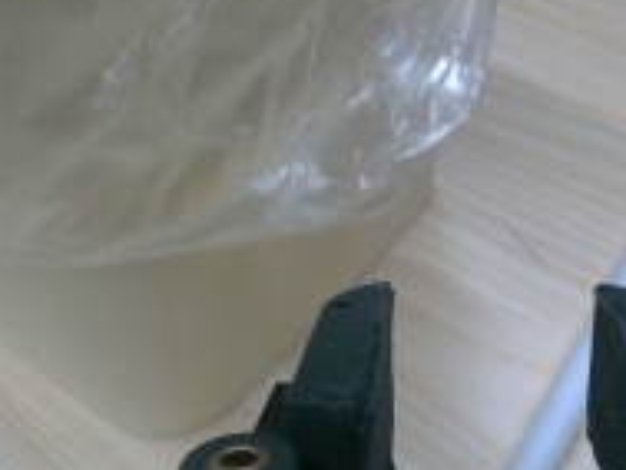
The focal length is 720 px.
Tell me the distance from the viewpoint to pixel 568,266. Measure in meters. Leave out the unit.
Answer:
0.23
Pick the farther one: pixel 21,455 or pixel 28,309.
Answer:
pixel 21,455
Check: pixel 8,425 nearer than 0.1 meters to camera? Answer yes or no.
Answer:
no
